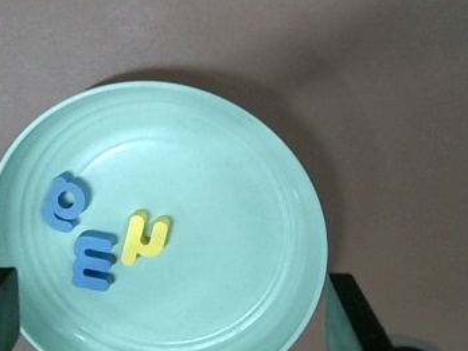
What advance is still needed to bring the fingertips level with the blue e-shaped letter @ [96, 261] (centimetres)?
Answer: 15.4 cm or so.
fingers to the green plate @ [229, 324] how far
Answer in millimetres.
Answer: The fingertips are 180 mm from the green plate @ [229, 324].
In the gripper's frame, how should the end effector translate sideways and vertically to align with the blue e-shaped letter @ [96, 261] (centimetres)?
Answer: Aligning the claw with the blue e-shaped letter @ [96, 261] in the tool frame takes 5.8 cm left and 5.1 cm down.
